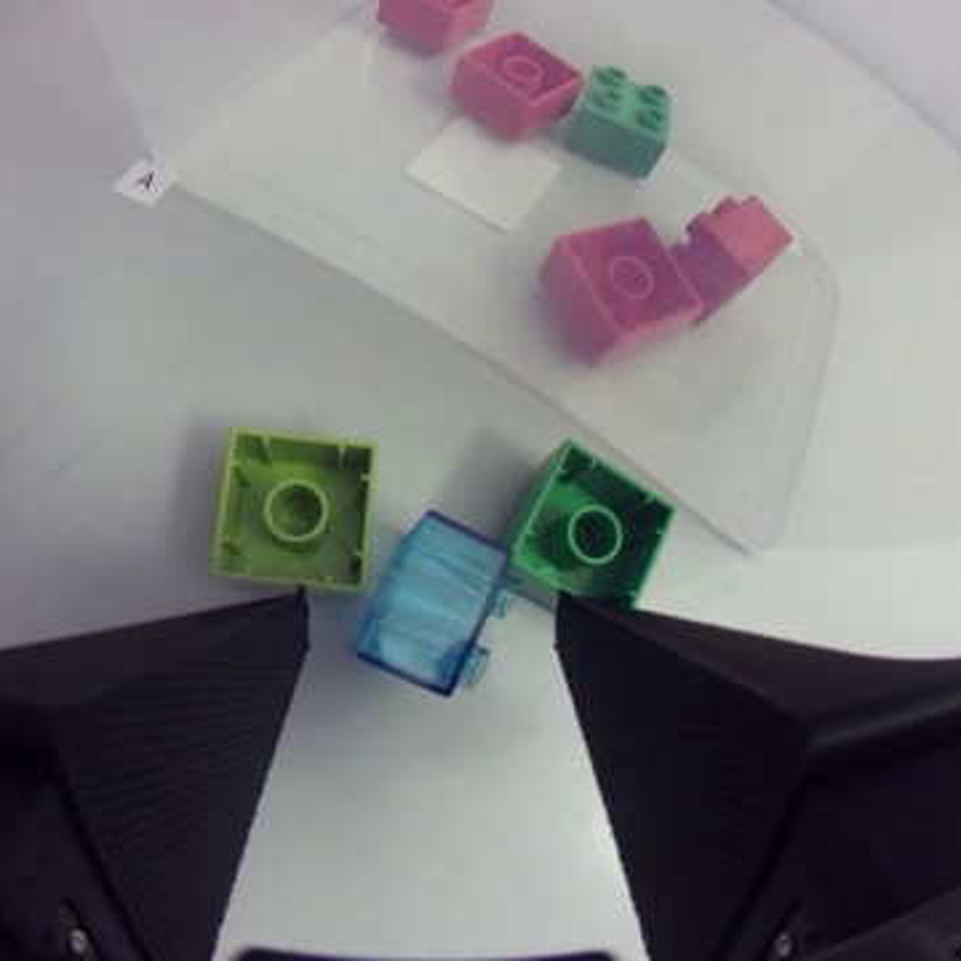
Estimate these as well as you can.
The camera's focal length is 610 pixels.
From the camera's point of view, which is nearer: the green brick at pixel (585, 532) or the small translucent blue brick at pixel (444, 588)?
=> Between the green brick at pixel (585, 532) and the small translucent blue brick at pixel (444, 588), the lens is nearest to the small translucent blue brick.
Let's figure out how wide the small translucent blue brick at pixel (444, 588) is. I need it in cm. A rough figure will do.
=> The real-world width of the small translucent blue brick at pixel (444, 588) is close to 2 cm.
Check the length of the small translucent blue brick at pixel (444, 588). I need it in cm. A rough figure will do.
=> End to end, the small translucent blue brick at pixel (444, 588) spans about 3 cm.
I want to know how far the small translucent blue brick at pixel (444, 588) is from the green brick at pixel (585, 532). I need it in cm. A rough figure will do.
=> The distance from the small translucent blue brick at pixel (444, 588) to the green brick at pixel (585, 532) is 4 cm.
